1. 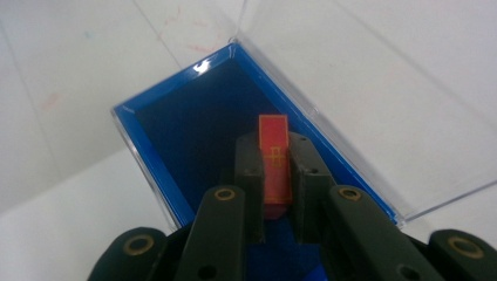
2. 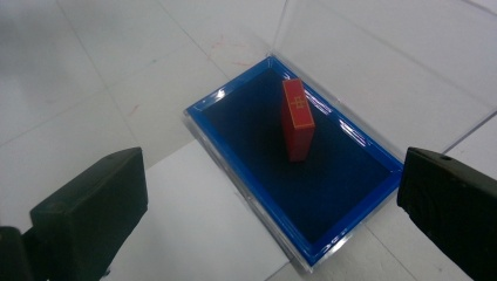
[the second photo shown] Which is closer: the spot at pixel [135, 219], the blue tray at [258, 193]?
The spot at pixel [135, 219].

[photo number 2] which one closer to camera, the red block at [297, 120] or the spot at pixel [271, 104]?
The red block at [297, 120].

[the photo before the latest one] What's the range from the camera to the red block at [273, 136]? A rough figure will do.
94 millimeters.

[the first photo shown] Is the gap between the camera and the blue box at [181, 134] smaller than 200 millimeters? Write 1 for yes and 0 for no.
1

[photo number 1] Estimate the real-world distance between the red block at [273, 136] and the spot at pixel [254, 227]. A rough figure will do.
33 millimeters.

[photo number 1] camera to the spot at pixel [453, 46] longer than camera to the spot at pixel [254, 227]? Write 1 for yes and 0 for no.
1

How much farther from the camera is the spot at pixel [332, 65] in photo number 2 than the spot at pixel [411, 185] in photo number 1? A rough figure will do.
79 millimeters.

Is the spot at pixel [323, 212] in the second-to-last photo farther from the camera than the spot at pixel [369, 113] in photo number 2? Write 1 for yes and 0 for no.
0

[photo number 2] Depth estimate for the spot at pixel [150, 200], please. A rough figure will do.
175 millimeters.

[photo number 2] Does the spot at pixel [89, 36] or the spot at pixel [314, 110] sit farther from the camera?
The spot at pixel [89, 36].

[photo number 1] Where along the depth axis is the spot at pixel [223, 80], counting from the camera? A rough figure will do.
147 millimeters.

